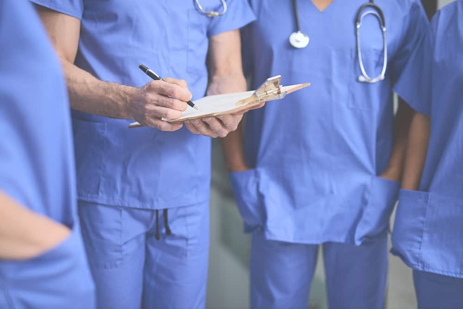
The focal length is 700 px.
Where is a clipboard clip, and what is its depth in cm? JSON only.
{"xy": [270, 90], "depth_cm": 111.1}
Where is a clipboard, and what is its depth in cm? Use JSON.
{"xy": [235, 101], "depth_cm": 114.8}
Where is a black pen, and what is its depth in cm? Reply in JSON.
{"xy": [159, 78], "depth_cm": 121.2}
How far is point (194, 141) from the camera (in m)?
1.39
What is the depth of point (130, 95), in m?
1.22
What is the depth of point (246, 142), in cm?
157.9
